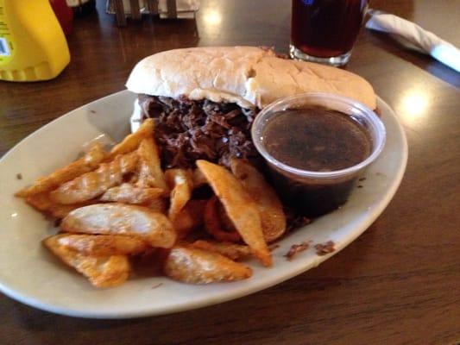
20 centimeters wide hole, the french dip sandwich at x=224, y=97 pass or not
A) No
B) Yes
B
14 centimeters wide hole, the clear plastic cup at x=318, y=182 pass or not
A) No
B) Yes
B
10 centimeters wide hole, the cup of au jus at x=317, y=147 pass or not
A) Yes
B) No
A
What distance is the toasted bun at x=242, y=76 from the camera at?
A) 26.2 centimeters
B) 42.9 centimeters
B
